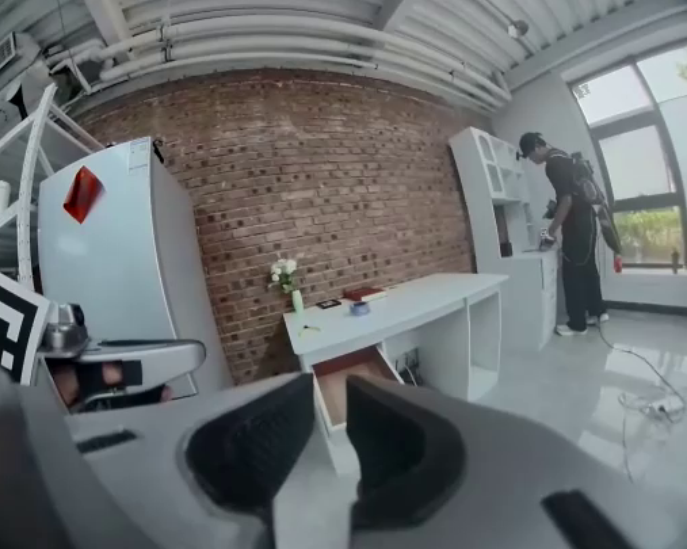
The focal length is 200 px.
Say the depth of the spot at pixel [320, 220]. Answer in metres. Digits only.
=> 1.22
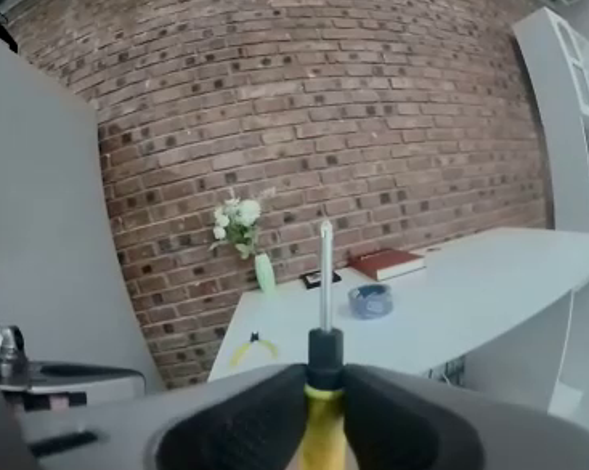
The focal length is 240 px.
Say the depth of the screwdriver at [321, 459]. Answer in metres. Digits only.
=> 0.09
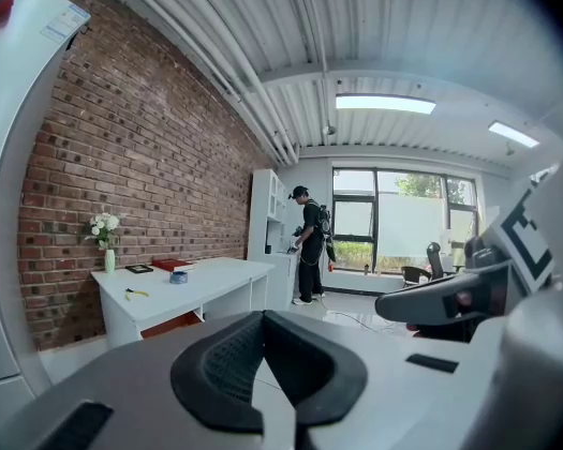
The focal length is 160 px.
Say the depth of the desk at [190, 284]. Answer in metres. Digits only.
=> 0.66
